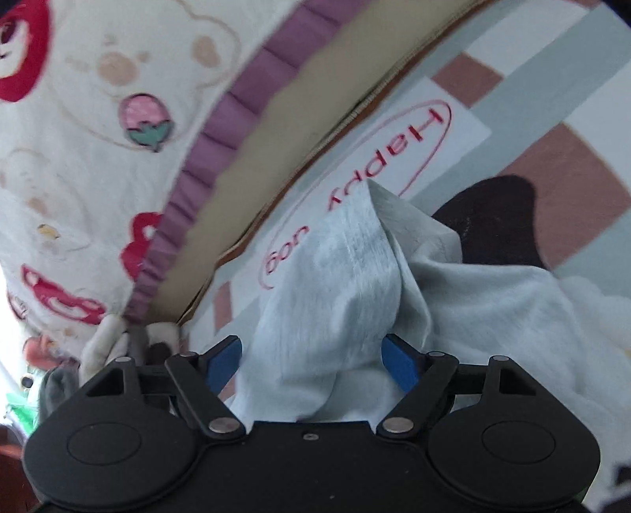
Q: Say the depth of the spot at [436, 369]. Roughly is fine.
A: I'd say 8 centimeters.
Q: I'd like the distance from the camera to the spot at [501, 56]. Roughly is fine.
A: About 14 centimeters.
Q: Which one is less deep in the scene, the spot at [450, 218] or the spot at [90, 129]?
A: It's the spot at [450, 218].
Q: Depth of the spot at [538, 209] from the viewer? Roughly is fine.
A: I'd say 12 centimeters.
